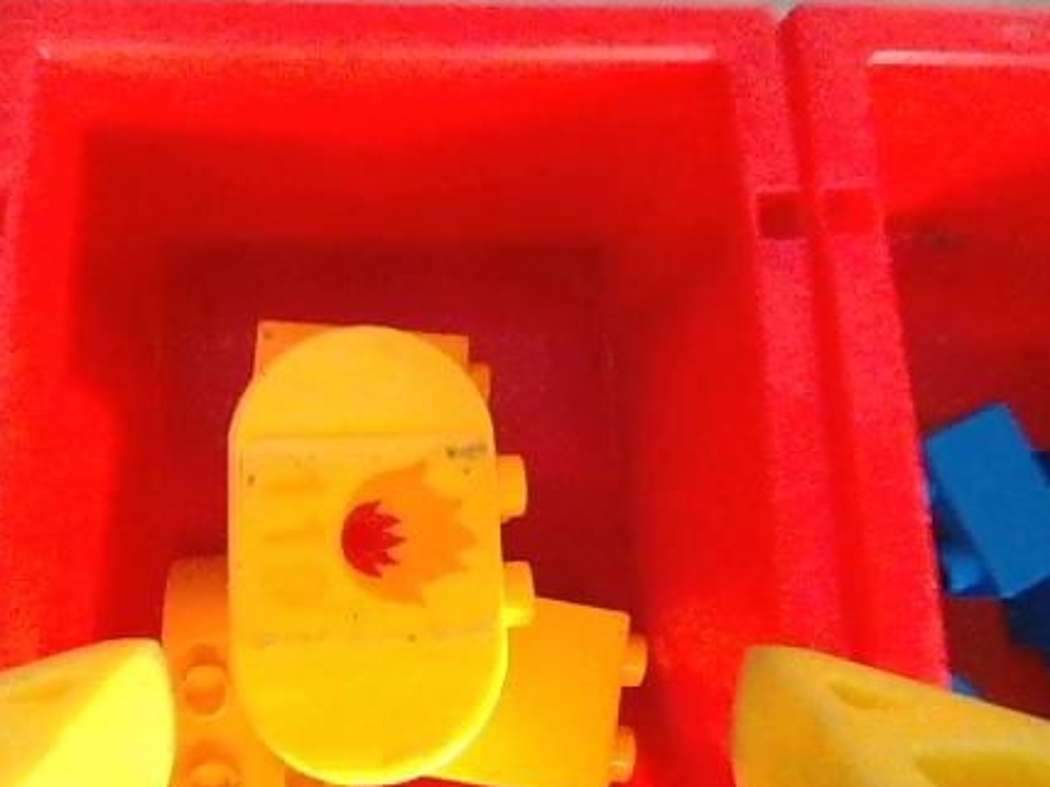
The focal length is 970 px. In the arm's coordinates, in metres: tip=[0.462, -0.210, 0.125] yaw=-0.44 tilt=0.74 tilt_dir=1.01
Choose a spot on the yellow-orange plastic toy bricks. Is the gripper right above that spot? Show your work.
Yellow-orange plastic toy bricks: at (538, 699)
Going straight down, the gripper lands at: (421, 672)
Gap right in the picture ≈ 0.022 m
Gap up in the picture ≈ -0.005 m
Picture right, in the arm's axes = (cos(yaw), sin(yaw)) = (cos(-0.44), sin(-0.44)) = (0.905, -0.426)
Picture up, in the arm's axes = (-sin(yaw), cos(yaw)) = (0.426, 0.905)
Move = gap right · picture right + gap up · picture up = 0.022 · (0.905, -0.426) + (-0.005) · (0.426, 0.905) = (0.018, -0.014) m
New position = tip + move = (0.462, -0.210) + (0.018, -0.014) = (0.480, -0.224) m
Length of the move = √(0.018² + (-0.014)²) = 0.023 m
Lined up (within 0.02 m)? 0.023 ≥ 0.02, so no
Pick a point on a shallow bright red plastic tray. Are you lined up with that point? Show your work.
Shallow bright red plastic tray: at (371, 20)
Going straight down, the gripper lands at: (421, 672)
Gap right in the picture ≈ -0.010 m
Gap up in the picture ≈ 0.091 m
Picture right, in the arm's axes = (cos(yaw), sin(yaw)) = (cos(-0.44), sin(-0.44)) = (0.905, -0.426)
Picture up, in the arm's axes = (-sin(yaw), cos(yaw)) = (0.426, 0.905)
Move = gap right · picture right + gap up · picture up = -0.010 · (0.905, -0.426) + 0.091 · (0.426, 0.905) = (0.030, 0.087) m
New position = tip + move = (0.462, -0.210) + (0.030, 0.087) = (0.492, -0.123) m
Length of the move = √(0.030² + 0.087²) = 0.092 m
Lined up (within 0.02 m)? 0.092 ≥ 0.02, so no
